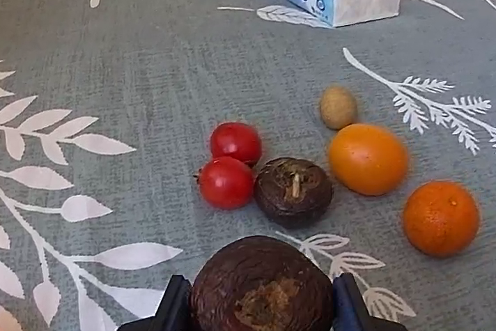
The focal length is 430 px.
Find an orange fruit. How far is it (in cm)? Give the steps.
Location: (368, 158)
Opposite edges: (335, 134), (400, 183)
Size in the image = √((400 - 335)² + (183 - 134)²) = 81 px
Physical size ≈ 4.3 cm
Depth = focal length · physical size / size in the image = 430 · 4.3 / 81 = 22.8 cm
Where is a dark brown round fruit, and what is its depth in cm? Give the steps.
Location: (291, 189)
Opposite edges: (259, 171), (325, 211)
Size in the image = √((325 - 259)² + (211 - 171)²) = 77 px
Physical size ≈ 3.8 cm
Depth = focal length · physical size / size in the image = 430 · 3.8 / 77 = 21.2 cm
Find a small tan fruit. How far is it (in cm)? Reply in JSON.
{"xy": [337, 101], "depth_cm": 26.2}
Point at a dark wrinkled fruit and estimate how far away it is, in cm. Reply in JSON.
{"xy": [260, 302], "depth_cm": 10.5}
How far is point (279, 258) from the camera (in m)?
0.112
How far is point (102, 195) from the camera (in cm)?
22.0
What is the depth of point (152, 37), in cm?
33.7
